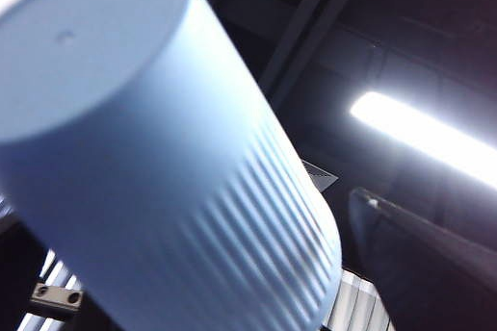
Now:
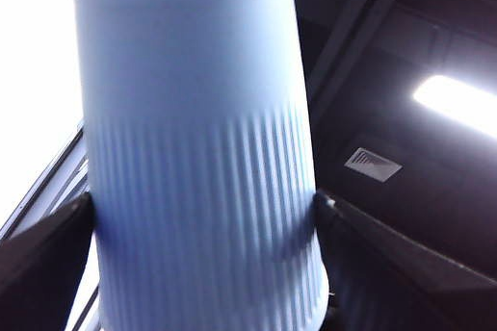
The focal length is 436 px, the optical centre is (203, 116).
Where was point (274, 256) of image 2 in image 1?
moved
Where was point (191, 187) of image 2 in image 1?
moved
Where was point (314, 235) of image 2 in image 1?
moved
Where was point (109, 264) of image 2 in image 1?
moved
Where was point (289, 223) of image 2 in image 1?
moved
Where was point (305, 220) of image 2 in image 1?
moved
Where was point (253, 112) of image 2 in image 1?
moved
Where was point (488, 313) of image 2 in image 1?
on the gripper
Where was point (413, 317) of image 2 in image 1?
on the gripper
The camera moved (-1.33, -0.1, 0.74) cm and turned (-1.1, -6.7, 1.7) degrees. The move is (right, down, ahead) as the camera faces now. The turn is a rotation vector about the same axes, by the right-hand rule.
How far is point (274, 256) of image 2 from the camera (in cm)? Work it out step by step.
In image 1: it moved, so can't triangulate
Depth ≈ 11.2 cm
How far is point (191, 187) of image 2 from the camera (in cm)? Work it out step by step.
In image 1: it moved, so can't triangulate
Depth ≈ 10.3 cm
